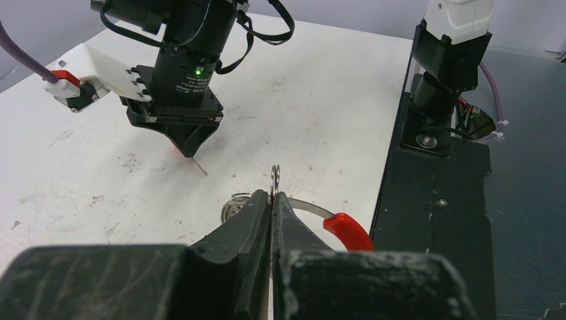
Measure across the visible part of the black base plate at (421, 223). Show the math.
Real span ~ 14.3 cm
Opposite edges: (375, 208), (485, 204)
Span in the image = sqrt((485 - 375)**2 + (208 - 204)**2) = 110 px
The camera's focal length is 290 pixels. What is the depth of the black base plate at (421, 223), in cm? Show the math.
Distance = focal length * real span / span in the image = 290 * 14.3 / 110 = 37.7 cm
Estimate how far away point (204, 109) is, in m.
0.318
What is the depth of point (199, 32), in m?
0.261
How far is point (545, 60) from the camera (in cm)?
58.1
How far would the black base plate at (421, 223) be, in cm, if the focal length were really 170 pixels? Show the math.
Distance = focal length * real span / span in the image = 170 * 14.3 / 110 = 22.1 cm
